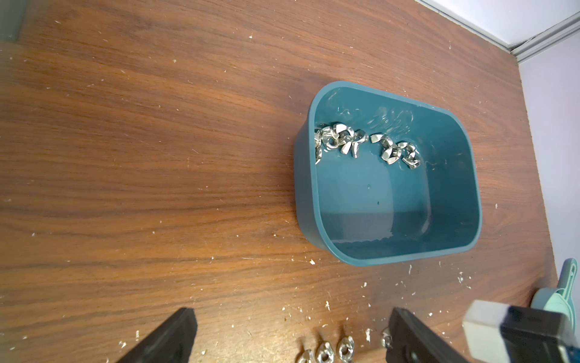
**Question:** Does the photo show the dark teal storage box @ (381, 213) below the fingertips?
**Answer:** no

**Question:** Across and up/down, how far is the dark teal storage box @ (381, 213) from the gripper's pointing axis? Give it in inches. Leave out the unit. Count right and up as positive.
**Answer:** [4.9, -2.3]

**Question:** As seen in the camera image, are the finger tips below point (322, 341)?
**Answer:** no

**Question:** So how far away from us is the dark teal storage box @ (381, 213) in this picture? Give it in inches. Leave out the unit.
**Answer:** 11.0

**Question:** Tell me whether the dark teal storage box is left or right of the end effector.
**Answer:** right

